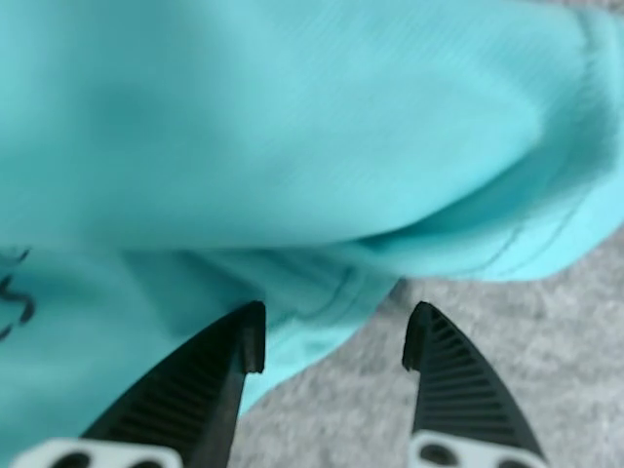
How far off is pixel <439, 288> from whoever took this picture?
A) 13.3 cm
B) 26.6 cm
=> A)
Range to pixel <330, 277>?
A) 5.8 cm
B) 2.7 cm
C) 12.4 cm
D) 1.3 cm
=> C)
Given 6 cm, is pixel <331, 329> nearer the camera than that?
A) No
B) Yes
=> A)
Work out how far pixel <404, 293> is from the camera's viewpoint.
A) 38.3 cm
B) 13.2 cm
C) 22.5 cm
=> B)
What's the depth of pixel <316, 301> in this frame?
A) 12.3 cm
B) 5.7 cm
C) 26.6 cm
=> A)
